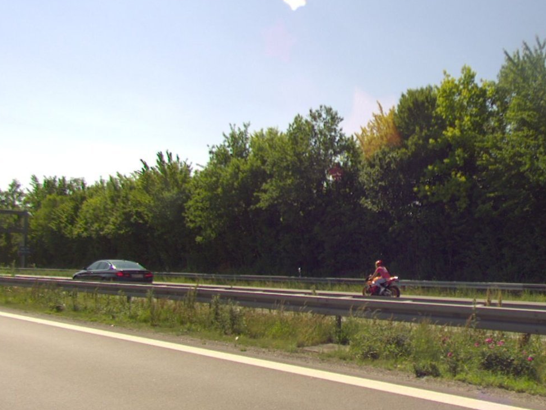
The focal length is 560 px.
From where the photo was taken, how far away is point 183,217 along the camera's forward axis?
5053 cm

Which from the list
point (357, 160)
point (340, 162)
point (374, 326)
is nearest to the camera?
point (374, 326)

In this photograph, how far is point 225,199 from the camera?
1976 inches

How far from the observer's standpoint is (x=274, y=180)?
1645 inches

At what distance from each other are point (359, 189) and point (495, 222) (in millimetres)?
9697

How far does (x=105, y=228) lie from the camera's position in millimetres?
68272

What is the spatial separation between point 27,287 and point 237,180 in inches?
1068

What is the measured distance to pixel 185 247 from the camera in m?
55.8

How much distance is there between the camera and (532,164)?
27914 mm

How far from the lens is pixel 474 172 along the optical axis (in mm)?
32936

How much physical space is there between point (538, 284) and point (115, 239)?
149 ft

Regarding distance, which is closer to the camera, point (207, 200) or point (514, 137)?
point (514, 137)

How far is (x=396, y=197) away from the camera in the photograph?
123ft

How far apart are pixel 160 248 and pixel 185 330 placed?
48.5 meters

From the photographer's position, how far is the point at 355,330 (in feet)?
33.2

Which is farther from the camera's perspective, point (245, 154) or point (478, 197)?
point (245, 154)

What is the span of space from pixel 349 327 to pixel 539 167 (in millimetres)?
20075

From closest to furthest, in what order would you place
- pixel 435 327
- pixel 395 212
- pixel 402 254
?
pixel 435 327 → pixel 395 212 → pixel 402 254

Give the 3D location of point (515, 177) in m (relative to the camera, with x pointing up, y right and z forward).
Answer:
(1.58, 13.85, 30.74)

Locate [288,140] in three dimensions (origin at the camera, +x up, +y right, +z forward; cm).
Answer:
(513, 139, 4714)

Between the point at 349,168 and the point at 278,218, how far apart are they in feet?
23.2

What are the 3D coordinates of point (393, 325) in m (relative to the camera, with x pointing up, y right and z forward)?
(-1.83, 1.87, 8.54)
